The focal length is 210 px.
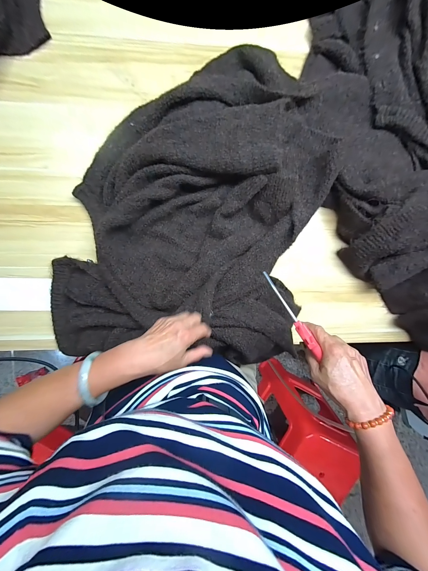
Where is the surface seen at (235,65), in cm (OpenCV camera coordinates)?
(4.6, -46.3, 45.2)

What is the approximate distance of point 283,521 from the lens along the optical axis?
0.590 feet

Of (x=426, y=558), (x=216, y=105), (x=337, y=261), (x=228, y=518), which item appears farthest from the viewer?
(x=337, y=261)

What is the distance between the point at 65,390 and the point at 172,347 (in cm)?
14.3

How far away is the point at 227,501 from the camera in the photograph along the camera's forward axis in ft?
0.56

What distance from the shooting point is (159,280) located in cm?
47.9

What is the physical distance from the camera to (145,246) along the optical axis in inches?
19.55

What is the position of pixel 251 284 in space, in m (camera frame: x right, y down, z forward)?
(0.080, -0.003, 0.457)

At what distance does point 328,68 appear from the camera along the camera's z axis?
18.91 inches

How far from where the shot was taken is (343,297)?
0.56 metres

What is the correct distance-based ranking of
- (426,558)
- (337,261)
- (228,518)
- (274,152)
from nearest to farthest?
(228,518) → (426,558) → (274,152) → (337,261)

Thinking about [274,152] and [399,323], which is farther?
[399,323]

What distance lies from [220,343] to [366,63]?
66.0cm

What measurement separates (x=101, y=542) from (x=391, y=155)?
2.380 feet

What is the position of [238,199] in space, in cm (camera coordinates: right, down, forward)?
(5.3, -18.6, 46.6)

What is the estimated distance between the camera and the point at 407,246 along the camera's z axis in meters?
0.45

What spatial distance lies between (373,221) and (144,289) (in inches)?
20.22

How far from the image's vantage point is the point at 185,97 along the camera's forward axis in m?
0.44

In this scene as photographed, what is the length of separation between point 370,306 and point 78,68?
88.6 centimetres

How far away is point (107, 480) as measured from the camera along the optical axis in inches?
6.45

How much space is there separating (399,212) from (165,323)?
1.661 feet

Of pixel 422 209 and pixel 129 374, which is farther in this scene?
pixel 422 209

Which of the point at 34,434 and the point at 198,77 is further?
the point at 198,77
